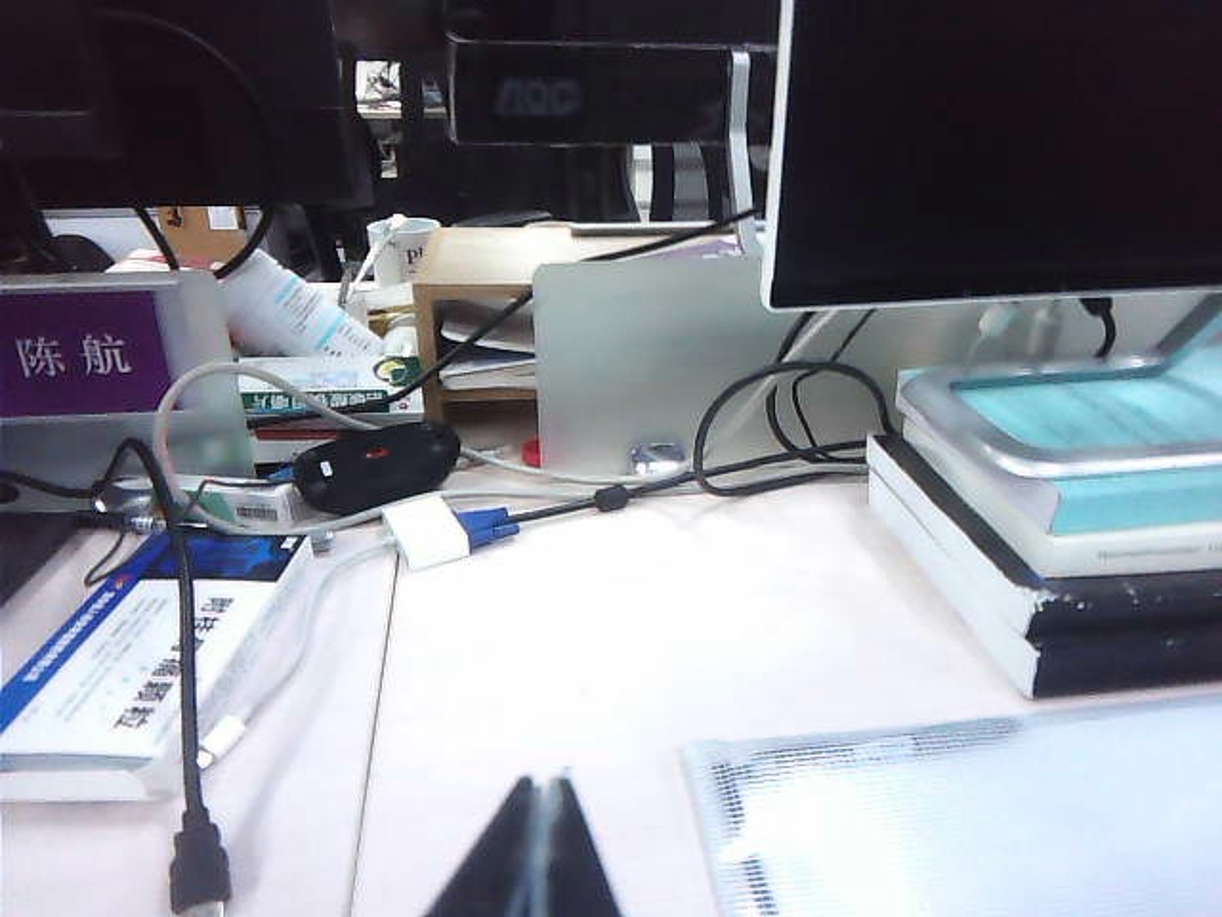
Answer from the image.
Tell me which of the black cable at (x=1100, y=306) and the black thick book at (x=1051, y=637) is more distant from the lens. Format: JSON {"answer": "black cable"}
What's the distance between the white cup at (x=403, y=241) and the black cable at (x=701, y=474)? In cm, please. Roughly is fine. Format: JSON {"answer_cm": 51}
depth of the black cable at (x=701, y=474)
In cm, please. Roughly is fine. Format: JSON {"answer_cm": 59}
